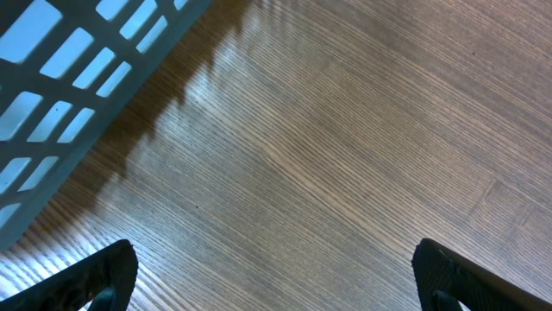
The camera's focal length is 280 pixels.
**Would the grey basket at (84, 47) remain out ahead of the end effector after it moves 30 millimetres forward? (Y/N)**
Y

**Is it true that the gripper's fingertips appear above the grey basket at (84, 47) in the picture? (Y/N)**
N.

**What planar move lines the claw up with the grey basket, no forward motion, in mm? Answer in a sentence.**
Go 94 millimetres to the left and 60 millimetres up.

